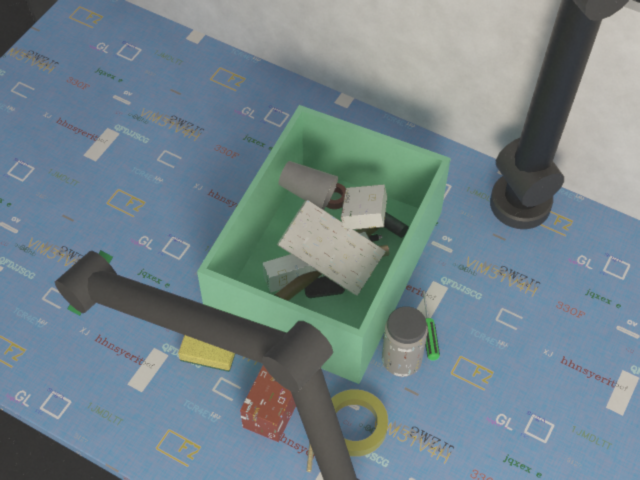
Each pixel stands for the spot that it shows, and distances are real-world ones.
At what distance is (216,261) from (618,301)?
0.736m

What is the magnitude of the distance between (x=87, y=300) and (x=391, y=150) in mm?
725

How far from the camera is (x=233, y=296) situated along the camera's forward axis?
5.749 ft

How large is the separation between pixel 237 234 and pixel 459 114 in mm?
523

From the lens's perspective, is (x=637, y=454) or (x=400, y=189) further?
(x=400, y=189)

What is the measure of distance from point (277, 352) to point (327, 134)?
2.644ft

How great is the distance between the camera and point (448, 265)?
1.945 m

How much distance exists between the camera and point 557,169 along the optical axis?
74.38 inches

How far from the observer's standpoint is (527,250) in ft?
6.443

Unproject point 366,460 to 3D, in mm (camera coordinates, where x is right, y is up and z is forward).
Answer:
(77, -367, 1733)

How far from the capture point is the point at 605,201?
6.605 feet

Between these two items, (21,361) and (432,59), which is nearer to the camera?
(21,361)

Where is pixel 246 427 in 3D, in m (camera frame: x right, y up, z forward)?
(-0.124, -0.316, 1.756)

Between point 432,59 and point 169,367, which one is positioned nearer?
point 169,367

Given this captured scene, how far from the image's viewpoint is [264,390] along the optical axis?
5.651 feet

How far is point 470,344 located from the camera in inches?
72.97

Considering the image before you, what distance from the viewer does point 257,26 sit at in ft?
7.076

